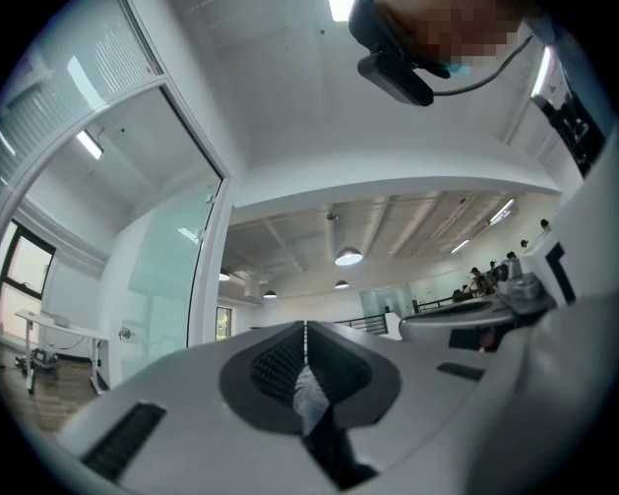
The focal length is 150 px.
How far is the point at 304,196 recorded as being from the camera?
3.829ft

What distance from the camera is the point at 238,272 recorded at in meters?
3.631

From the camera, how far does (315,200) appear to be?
1213mm

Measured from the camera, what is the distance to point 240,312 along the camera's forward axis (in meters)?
5.113

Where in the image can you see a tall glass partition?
(159, 283)

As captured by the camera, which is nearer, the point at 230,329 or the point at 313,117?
the point at 313,117

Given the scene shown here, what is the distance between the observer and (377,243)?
512.5cm

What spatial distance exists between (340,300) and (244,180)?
537.1 centimetres

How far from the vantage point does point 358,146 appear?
4.463 feet

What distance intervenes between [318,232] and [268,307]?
3.847 meters

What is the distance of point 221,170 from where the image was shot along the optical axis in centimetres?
103.6

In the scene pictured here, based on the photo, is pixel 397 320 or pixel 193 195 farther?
pixel 397 320

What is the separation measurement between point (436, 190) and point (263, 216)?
169.4 centimetres

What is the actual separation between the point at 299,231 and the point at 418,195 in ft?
10.560

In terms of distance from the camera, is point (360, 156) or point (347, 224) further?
point (347, 224)

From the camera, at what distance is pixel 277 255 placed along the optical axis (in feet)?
15.354

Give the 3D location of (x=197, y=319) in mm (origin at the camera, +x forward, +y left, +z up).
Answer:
(632, 598, -382)

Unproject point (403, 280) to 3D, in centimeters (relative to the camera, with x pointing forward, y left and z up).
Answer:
(538.8, -386.0, -136.1)
